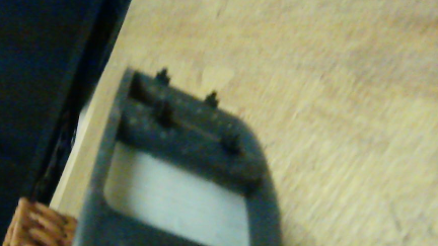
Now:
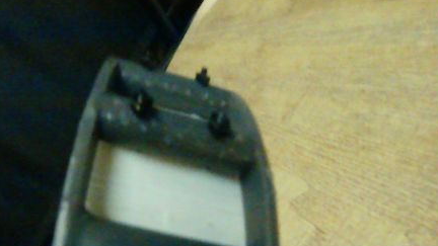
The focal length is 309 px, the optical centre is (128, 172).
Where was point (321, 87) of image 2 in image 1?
out of view
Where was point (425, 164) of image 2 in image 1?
[341, 0]
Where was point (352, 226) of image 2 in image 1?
[270, 92]
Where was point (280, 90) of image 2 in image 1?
out of view
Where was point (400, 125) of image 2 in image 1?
out of view
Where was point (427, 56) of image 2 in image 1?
out of view
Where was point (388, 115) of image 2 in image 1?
out of view
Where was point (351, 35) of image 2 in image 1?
out of view
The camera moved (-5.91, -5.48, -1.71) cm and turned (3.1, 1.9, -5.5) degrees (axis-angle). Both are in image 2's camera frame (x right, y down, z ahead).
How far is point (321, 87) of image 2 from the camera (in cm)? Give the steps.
Same point in image 1: out of view, so can't triangulate
Estimated depth ~ 23.4 cm
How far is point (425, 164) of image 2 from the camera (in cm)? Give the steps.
Same point in image 1: (341, 0)
Lens distortion: too large to triangulate
Estimated depth ~ 15.6 cm
